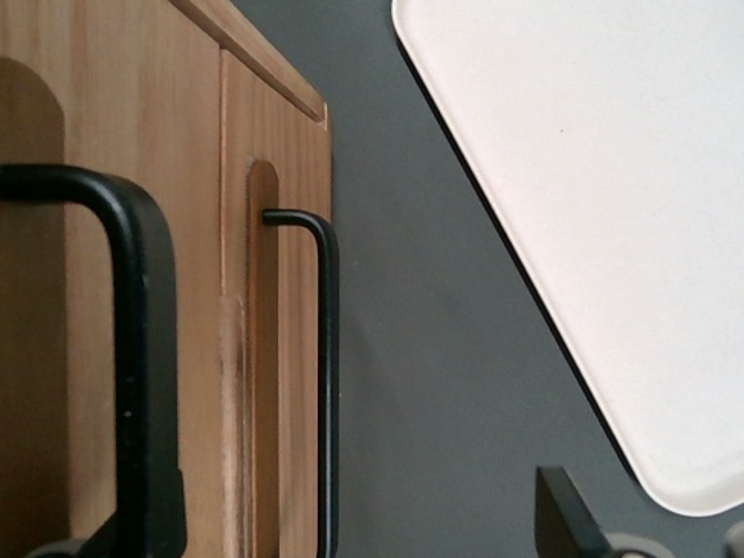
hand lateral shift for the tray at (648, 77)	right 6.4 inches
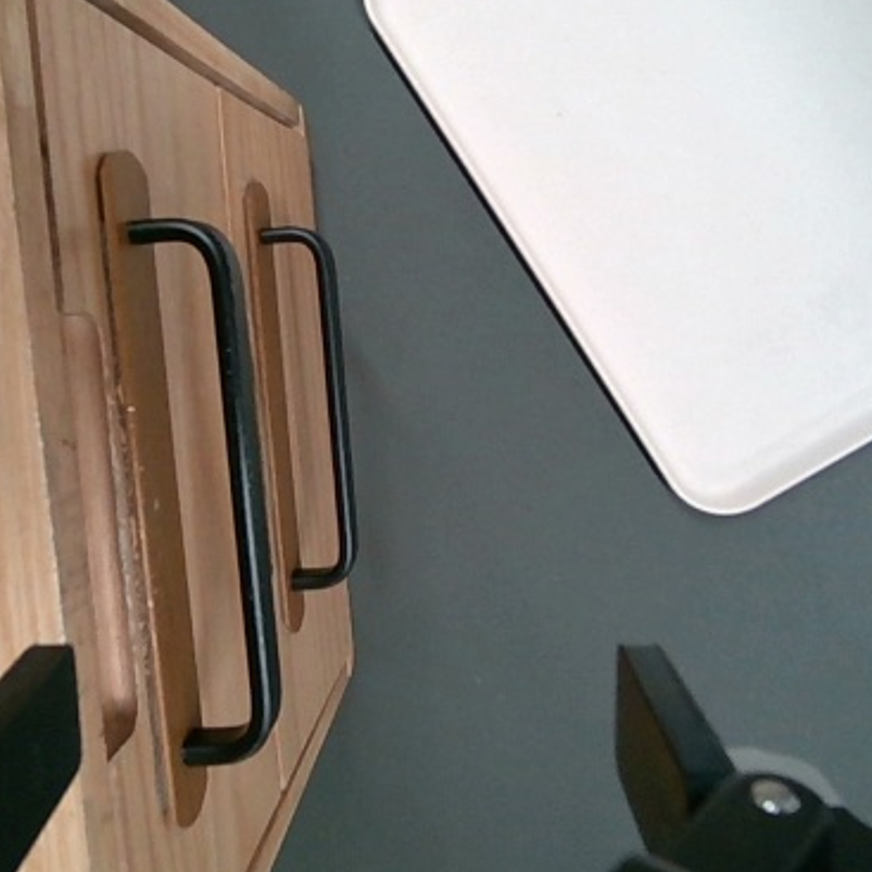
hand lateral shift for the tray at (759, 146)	right 8.2 inches
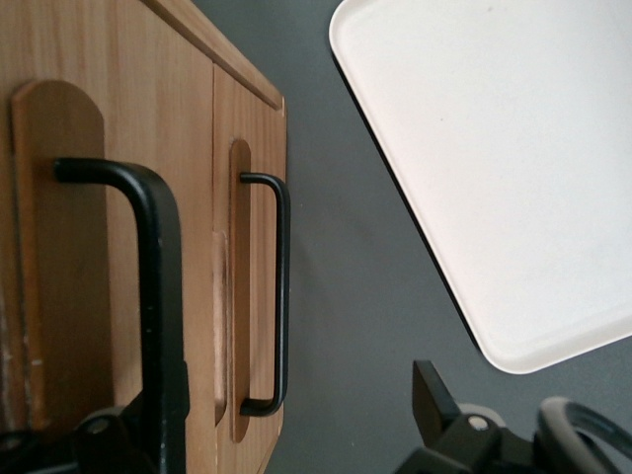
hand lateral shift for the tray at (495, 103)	right 6.4 inches
